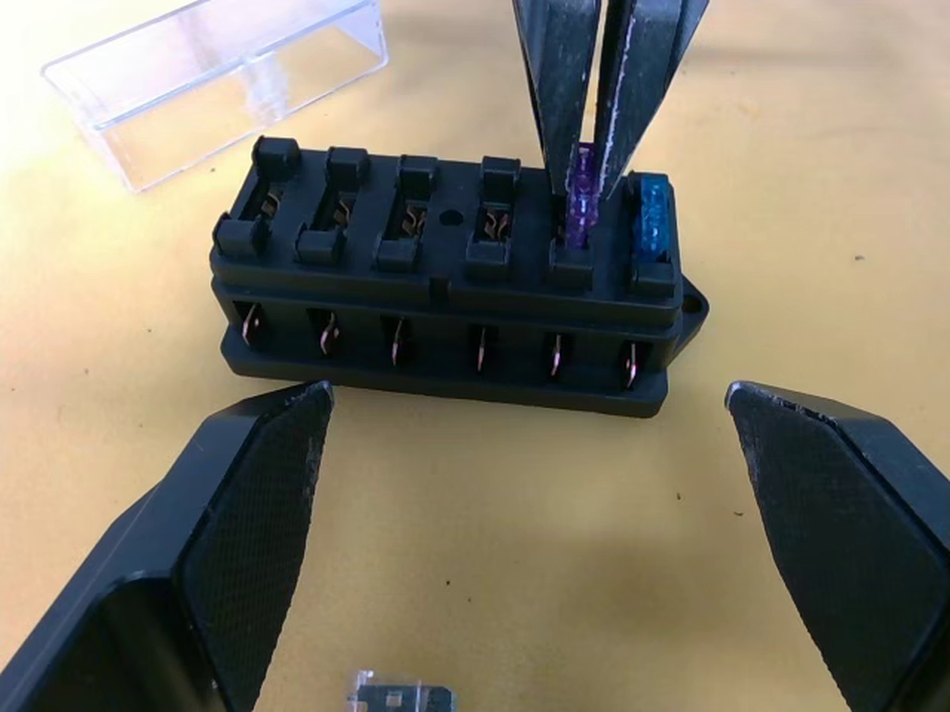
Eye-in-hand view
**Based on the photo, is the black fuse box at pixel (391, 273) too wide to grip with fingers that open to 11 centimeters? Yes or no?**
No

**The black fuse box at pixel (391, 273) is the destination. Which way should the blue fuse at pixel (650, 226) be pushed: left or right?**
left

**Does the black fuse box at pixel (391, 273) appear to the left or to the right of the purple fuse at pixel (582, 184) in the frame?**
left

